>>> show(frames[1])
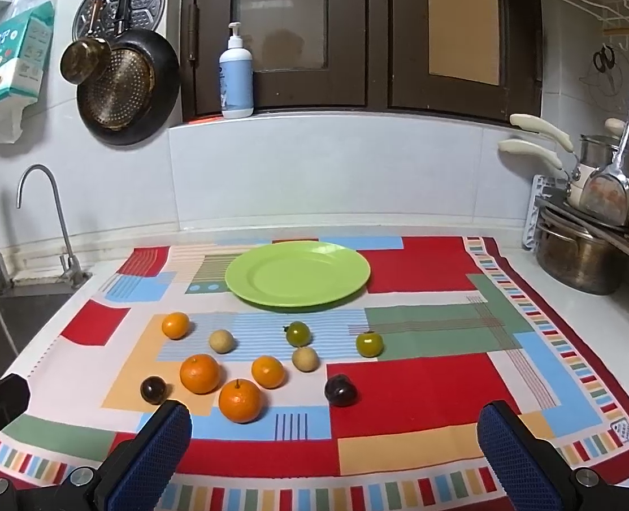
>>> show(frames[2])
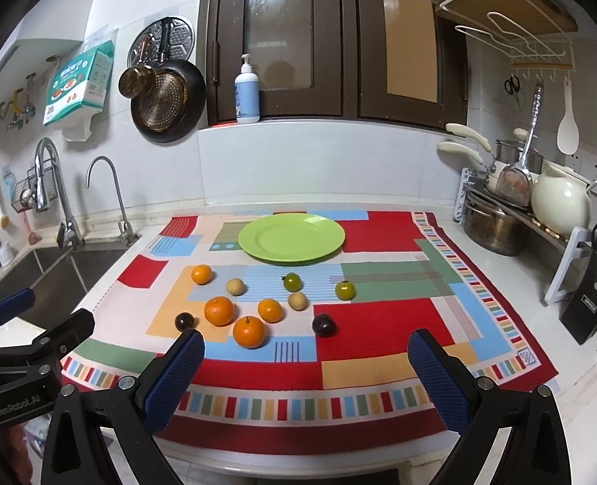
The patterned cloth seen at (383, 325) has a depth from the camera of 0.304 metres.
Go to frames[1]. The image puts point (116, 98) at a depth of 0.507 metres.
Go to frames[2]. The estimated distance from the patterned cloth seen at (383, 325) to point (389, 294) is 0.073 metres.
